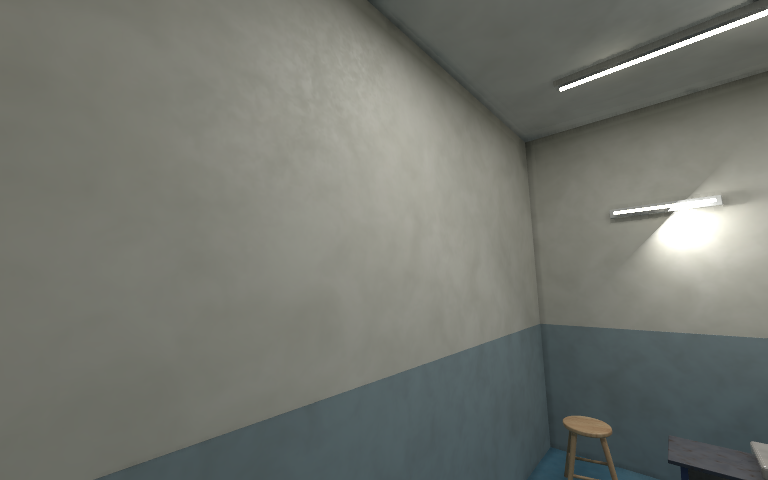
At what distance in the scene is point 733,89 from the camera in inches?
88.11

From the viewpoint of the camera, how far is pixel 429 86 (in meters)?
1.898

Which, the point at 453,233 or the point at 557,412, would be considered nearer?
the point at 453,233

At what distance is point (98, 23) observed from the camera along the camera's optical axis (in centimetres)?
76.6

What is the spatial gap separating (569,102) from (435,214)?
63.42 inches

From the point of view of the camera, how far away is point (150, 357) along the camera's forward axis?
0.774 meters

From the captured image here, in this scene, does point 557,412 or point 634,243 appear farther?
point 557,412

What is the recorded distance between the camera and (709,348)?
86.90 inches

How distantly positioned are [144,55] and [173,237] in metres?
0.477

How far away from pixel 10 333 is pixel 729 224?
347.9 cm

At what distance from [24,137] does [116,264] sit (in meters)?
0.304

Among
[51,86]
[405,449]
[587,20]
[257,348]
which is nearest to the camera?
[51,86]

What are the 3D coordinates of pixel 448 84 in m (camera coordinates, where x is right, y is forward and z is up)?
(0.419, 2.082, 1.010)

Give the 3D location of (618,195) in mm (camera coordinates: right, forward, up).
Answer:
(1924, 2628, 365)

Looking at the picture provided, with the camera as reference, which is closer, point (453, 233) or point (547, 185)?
point (453, 233)

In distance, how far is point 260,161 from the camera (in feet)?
3.415

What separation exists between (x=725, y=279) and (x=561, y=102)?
166.5 centimetres

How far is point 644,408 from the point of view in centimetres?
240.7

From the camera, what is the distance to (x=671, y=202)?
7.781 feet

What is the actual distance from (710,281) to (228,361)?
9.920ft

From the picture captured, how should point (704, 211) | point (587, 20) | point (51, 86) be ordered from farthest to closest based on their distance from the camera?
point (704, 211), point (587, 20), point (51, 86)

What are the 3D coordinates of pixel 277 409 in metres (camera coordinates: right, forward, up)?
(-0.331, 0.997, -0.527)

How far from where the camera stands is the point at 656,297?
7.929 feet
